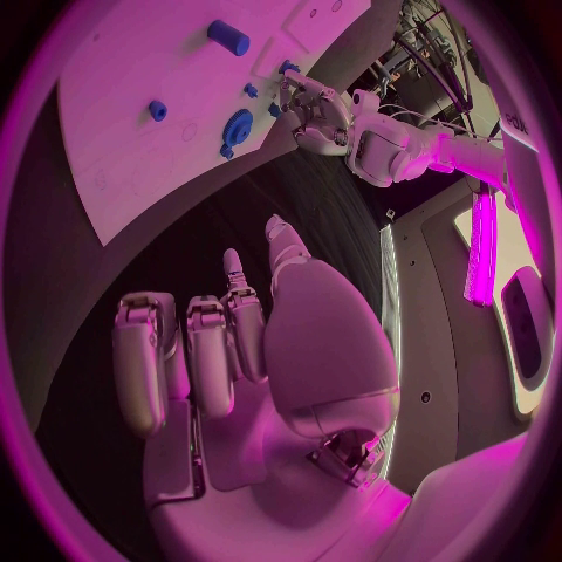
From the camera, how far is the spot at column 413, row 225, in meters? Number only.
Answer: 1.95
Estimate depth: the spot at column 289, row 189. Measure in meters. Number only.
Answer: 1.06
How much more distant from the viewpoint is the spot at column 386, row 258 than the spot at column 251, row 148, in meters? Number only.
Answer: 1.68
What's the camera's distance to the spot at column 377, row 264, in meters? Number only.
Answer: 1.93
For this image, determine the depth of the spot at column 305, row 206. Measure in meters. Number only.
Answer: 1.13
